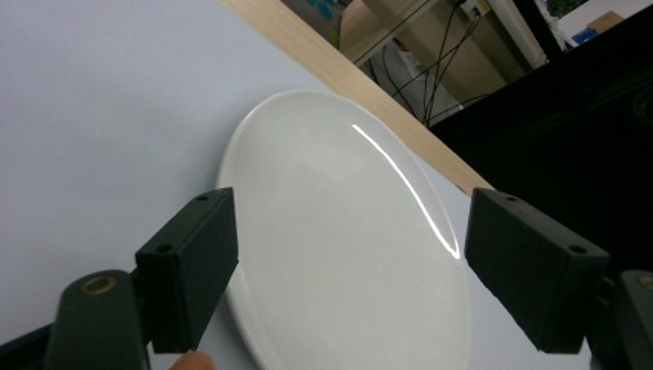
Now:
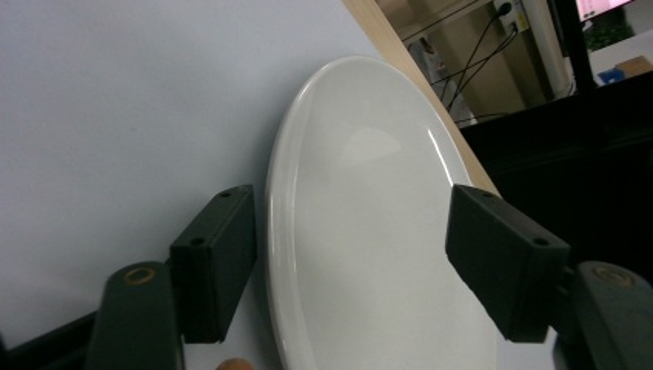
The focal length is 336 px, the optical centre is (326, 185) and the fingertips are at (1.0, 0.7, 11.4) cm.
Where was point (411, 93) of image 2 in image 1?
[359, 114]
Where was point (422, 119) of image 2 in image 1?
[374, 138]
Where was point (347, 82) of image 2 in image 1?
[288, 109]
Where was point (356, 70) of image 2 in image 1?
[295, 97]
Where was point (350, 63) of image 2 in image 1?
[290, 96]
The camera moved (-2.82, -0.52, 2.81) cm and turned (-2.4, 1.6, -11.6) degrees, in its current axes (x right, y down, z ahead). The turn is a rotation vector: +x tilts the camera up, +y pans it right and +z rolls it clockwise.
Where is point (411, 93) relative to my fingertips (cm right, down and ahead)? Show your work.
In image 1: (359, 114)
Lens distortion: small
Corrected for the turn = (359, 114) rotated by (2.4, -1.6, 11.6) degrees = (365, 107)
Disparity in x = 365 − 411 = -46 px
Pixels from centre = 365 − 326 = 39 px
Depth = (focal length × move right − pixels from centre × move ahead) / disparity = (336 × (-2.82) − 39 × 2.81) / (-46) = (-947.52 − 109.59) / (-46) = -1057.11 / (-46) = 23.0 cm
Right of the camera = (x − centre x) × depth / focal length = (411 − 326) × 23.0 / 336 = 5.8 cm
Down from the camera = (y − centre y) × depth / focal length = (93 − 185) × 23.0 / 336 = -6.3 cm
From the fingertips = (right, down, depth) − fingertips = (5.8, -6.3, 23.0) − (1.0, 0.7, 11.4) = (4.8, -7.0, 11.6) cm
If I closed now, would that point be between the fingertips? no
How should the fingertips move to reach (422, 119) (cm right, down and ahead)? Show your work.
In image 1: (374, 138)
Lens distortion: small
Corrected for the turn = (374, 138) rotated by (2.4, -1.6, 11.6) degrees = (375, 134)
Disparity in x = 375 − 422 = -47 px
Pixels from centre = 375 − 326 = 49 px
Depth = (focal length × move right − pixels from centre × move ahead) / disparity = (336 × (-2.82) − 49 × 2.81) / (-47) = (-947.52 − 137.69) / (-47) = -1085.21 / (-47) = 23.1 cm
Right of the camera = (x − centre x) × depth / focal length = (422 − 326) × 23.1 / 336 = 6.6 cm
Down from the camera = (y − centre y) × depth / focal length = (119 − 185) × 23.1 / 336 = -4.5 cm
From the fingertips = (right, down, depth) − fingertips = (6.6, -4.5, 23.1) − (1.0, 0.7, 11.4) = (5.6, -5.2, 11.7) cm
If I closed now, would that point be between the fingertips? no
